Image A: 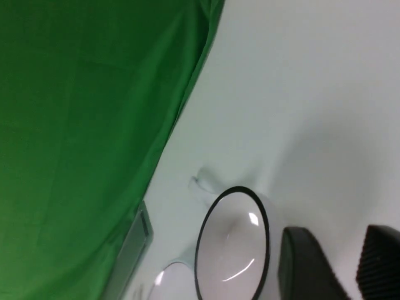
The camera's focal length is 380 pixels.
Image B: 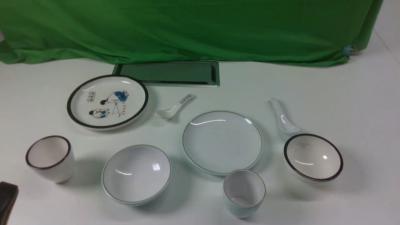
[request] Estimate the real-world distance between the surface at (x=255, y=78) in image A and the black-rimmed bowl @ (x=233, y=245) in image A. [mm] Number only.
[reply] 206
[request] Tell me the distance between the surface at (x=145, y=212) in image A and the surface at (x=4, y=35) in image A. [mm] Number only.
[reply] 345
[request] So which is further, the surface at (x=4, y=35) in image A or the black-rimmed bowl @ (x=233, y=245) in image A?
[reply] surface at (x=4, y=35) in image A
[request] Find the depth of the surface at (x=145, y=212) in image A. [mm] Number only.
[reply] 639
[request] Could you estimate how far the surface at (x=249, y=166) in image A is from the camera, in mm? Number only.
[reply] 414
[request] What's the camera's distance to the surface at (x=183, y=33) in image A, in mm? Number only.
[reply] 591
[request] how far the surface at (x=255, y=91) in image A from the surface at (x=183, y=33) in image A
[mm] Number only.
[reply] 207
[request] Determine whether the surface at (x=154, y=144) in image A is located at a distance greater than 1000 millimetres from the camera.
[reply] No
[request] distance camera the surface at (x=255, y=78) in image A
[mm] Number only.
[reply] 452
